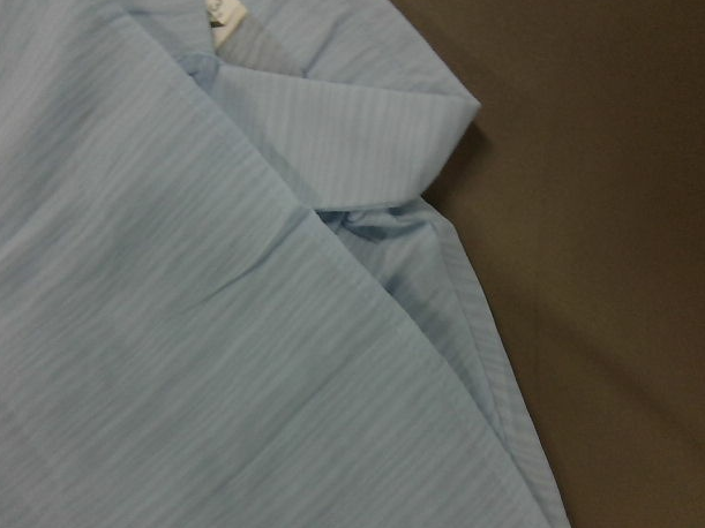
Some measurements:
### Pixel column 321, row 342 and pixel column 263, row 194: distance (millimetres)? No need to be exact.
63 millimeters

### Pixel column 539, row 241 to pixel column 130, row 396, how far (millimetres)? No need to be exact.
173 millimeters

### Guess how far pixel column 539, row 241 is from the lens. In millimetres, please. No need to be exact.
195 millimeters

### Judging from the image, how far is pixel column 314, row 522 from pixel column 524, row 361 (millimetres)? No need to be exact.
100 millimeters

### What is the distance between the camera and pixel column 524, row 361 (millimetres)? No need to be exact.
194 millimeters

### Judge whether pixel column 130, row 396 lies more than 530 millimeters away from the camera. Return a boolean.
false

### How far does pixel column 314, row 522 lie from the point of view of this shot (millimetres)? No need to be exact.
202 millimeters

